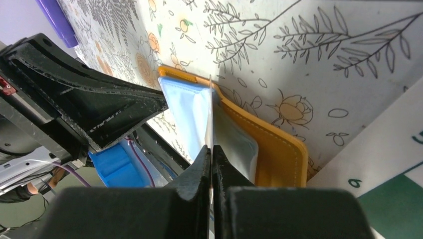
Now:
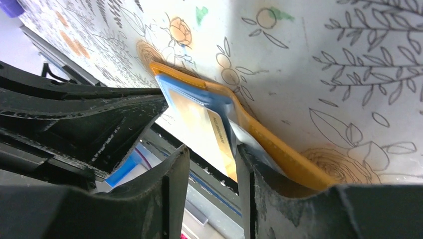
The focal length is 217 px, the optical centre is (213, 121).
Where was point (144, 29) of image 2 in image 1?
[138, 44]
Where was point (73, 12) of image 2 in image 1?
[104, 39]
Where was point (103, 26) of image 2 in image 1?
[119, 46]
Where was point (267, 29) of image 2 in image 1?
[185, 32]
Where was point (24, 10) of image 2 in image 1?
[78, 43]
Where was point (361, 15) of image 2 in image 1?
[212, 17]
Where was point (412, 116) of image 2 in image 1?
[250, 76]
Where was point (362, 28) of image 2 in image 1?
[215, 24]
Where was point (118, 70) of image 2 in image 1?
hidden
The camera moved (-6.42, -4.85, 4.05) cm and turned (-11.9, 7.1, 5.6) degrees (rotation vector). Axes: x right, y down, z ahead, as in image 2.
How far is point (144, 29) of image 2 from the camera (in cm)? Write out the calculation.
Same point in image 1: (138, 44)
Lens distortion: small
Without the rotation = (138, 44) rotated by (11.9, -7.1, -5.6) degrees = (85, -7)
Parallax in x = 85 - 144 = -59 px
Pixels from centre = 85 - 213 = -128 px
Depth = (focal length * move right - pixels from centre * move ahead) / parallax = (217 * (-6.42) - (-128) * 4.05) / (-59) = (-1393.14 - (-518.4)) / (-59) = -874.74 / (-59) = 14.8 cm
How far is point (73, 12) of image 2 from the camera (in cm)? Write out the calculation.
Same point in image 1: (104, 39)
Lens distortion: small
Without the rotation = (104, 39) rotated by (11.9, -7.1, -5.6) degrees = (41, -12)
Parallax in x = 41 - 73 = -32 px
Pixels from centre = 41 - 213 = -172 px
Depth = (focal length * move right - pixels from centre * move ahead) / parallax = (217 * (-6.42) - (-172) * 4.05) / (-32) = (-1393.14 - (-696.6)) / (-32) = -696.54 / (-32) = 21.8 cm
